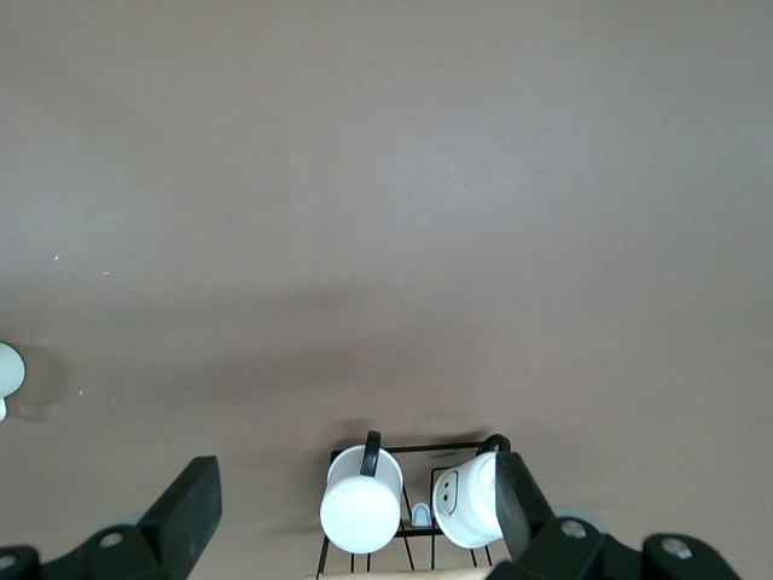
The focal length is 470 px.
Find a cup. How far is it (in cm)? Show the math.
Pixel: (360, 502)
Opposite edges: (357, 552), (365, 445)
Size in pixels = √((365 - 357)² + (552 - 445)²) = 107 px
Physical size ≈ 11.1 cm
Distance = focal length × physical size / size in pixels = 470 × 11.1 / 107 = 48.8 cm
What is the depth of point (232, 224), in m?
0.60
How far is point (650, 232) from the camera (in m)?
0.60
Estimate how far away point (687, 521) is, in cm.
66.3
